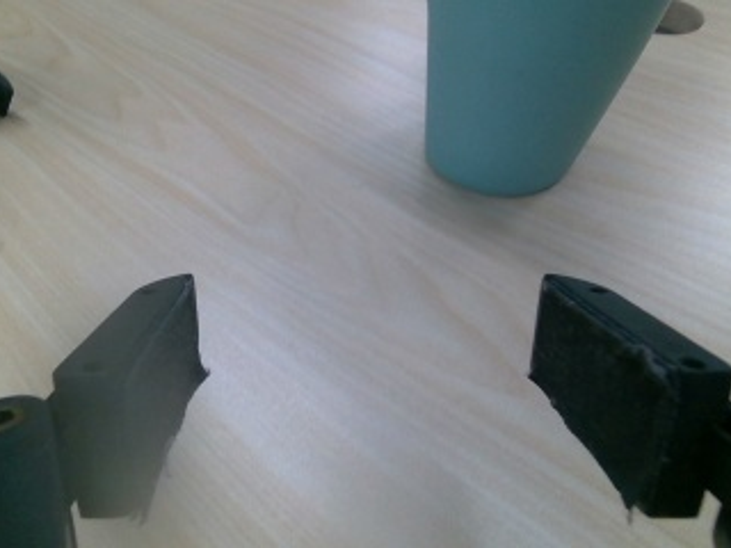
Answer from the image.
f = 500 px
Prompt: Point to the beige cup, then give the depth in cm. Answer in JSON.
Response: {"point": null, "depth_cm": null}

Prompt: Locate the cup and estimate the distance from the camera (cm). Answer in JSON.
Response: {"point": [528, 87], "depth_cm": 17.6}

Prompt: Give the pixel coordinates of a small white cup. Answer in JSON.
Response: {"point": null}

